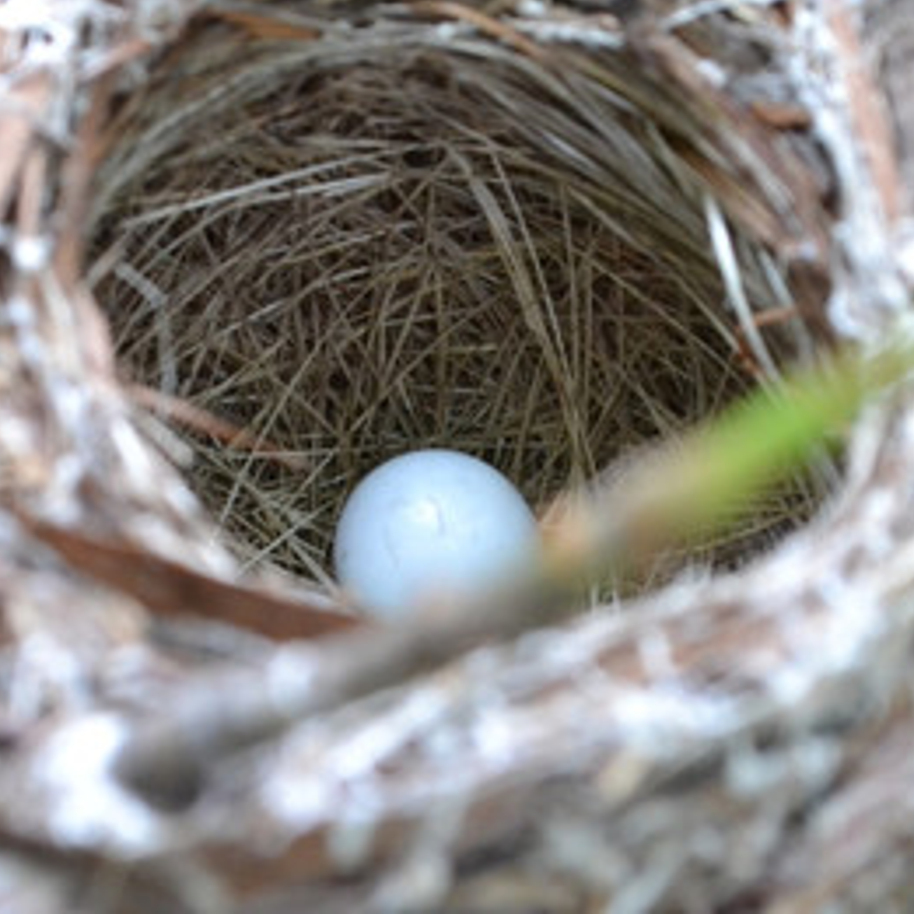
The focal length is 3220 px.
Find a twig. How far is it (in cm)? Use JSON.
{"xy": [558, 579], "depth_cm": 16.5}
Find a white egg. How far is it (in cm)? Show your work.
Location: (428, 530)
Opposite edges: (334, 558), (523, 506)
Size in pixels = sqrt((523 - 334)^2 + (558 - 506)^2) = 196 px
Real size: about 1.6 cm
Distance from the camera = focal length * real size / size in pixels = 3220 * 1.6 / 196 = 26.3 cm
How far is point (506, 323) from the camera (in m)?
0.285
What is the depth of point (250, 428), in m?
0.281
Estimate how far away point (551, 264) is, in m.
0.281
